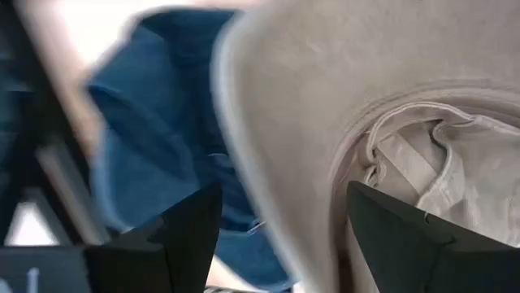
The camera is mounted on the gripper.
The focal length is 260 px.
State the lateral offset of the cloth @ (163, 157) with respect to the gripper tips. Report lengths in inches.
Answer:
2.7 inches left
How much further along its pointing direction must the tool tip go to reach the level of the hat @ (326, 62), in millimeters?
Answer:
approx. 43 millimeters
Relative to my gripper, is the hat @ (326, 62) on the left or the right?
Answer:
right
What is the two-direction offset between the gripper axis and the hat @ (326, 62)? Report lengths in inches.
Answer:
0.9 inches right, then 2.0 inches up
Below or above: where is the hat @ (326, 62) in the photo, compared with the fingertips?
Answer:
above
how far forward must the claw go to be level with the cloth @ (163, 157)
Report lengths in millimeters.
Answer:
approx. 48 millimeters
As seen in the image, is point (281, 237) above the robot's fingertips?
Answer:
no
